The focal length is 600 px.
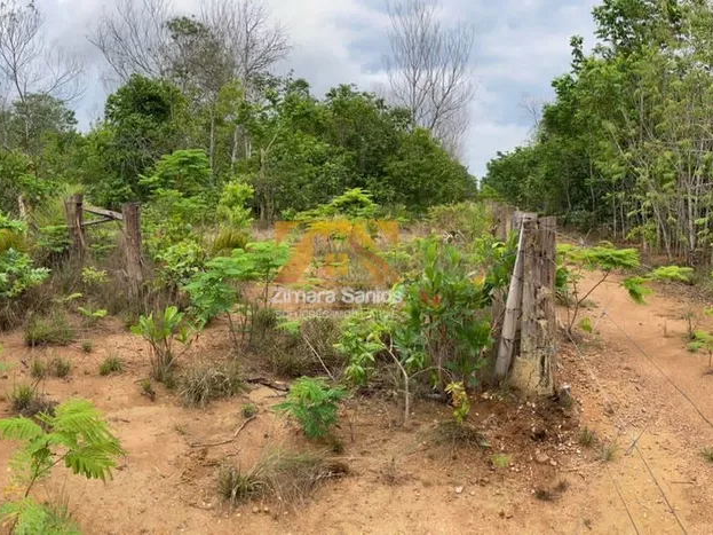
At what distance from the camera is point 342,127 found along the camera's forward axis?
12.8 m

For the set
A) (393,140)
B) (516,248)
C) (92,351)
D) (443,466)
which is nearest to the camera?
(443,466)

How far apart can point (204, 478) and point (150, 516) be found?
0.34 meters

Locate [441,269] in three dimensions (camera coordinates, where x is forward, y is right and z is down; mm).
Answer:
(3498, 492, 13)

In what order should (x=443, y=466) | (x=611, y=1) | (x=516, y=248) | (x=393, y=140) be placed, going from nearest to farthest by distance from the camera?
(x=443, y=466) → (x=516, y=248) → (x=611, y=1) → (x=393, y=140)

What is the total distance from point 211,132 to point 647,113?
27.5ft

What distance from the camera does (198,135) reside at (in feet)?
40.1

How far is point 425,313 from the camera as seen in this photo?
335 centimetres

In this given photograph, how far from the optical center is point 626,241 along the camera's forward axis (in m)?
11.0

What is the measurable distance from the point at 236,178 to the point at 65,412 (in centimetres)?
871

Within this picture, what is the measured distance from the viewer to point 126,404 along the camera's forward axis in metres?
3.53

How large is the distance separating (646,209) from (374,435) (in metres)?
7.77

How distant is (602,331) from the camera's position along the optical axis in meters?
5.18

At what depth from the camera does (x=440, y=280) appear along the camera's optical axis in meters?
3.28

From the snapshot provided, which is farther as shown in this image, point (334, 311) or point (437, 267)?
point (334, 311)

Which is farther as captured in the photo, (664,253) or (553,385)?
(664,253)

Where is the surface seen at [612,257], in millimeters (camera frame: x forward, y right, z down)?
(3929, 1663, -67)

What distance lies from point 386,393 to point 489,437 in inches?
28.9

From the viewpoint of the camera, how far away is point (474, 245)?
524 centimetres

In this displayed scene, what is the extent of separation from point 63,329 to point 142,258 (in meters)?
1.23

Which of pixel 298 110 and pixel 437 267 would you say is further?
pixel 298 110

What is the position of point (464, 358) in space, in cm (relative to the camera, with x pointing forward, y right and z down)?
(342, 61, 52)

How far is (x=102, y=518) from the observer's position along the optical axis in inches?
99.7
